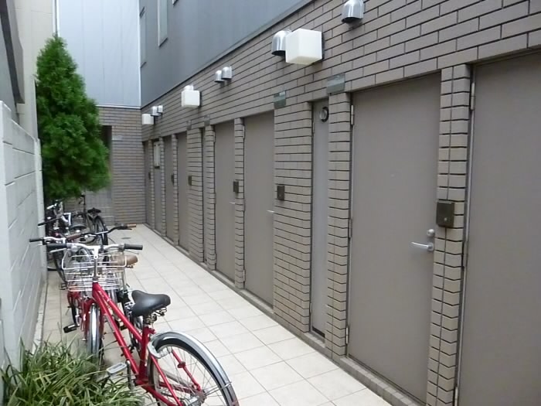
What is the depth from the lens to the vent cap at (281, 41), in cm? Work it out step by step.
Edge pixels: (282, 30), (276, 56)
True size parallel to the image plane: about 23.4 cm
Apparent size = sqrt((282 - 276)^2 + (56 - 30)^2) = 27 px
Focal length: about 390 px
Depth = focal length * true size / apparent size = 390 * 23.4 / 27 = 338.0 cm
